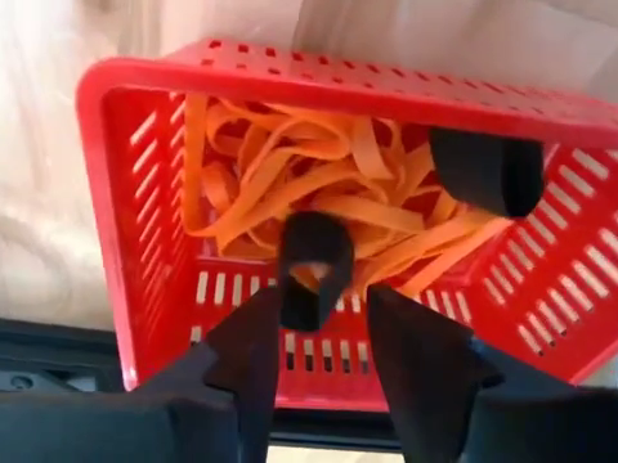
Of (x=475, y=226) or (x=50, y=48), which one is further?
(x=475, y=226)

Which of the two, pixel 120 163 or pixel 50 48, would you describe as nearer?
pixel 120 163

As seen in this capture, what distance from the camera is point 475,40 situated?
0.404 ft

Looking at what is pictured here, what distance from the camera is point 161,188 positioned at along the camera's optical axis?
0.112m

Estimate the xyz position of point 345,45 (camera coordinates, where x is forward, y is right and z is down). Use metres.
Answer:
(0.121, 0.010, -0.053)

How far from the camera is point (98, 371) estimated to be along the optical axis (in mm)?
186

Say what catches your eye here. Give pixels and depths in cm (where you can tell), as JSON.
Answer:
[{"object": "red basket", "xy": [587, 278], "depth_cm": 14.1}, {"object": "orange bands", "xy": [291, 174]}, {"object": "black band", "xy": [309, 268]}]

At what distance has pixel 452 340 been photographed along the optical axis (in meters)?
0.074

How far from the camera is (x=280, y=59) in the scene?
0.102m

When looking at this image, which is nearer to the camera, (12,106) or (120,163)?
(120,163)

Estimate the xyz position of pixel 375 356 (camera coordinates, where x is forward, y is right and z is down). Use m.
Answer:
(0.099, 0.015, 0.030)

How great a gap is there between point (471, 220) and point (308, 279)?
0.060 m

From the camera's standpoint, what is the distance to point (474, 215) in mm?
144

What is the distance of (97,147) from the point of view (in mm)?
74

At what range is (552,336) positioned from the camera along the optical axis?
155 millimetres

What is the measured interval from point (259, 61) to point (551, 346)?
141mm

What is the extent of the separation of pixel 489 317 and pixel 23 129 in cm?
18.7

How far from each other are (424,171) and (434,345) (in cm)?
7.2
